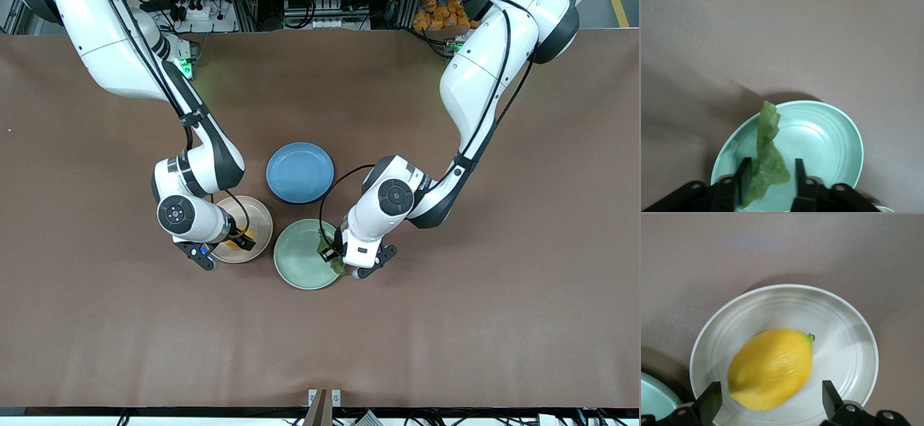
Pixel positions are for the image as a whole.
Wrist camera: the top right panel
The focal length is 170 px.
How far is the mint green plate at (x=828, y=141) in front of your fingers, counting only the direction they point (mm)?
Around 61 mm to go.
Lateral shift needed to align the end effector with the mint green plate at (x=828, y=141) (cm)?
Something like 6.9 cm right.
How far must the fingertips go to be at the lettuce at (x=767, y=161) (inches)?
That's about 0.5 in.
